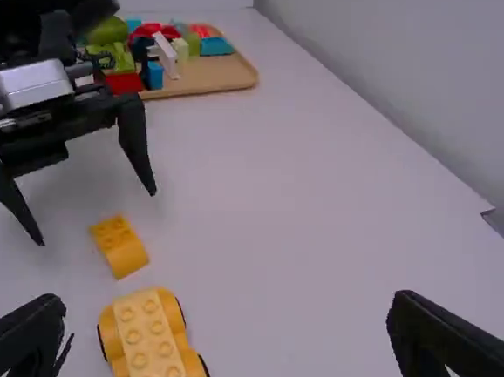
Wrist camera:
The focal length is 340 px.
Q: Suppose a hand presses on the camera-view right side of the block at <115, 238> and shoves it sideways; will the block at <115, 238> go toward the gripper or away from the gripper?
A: away from the gripper
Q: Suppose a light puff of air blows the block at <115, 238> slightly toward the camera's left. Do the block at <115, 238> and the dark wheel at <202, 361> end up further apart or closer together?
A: further apart
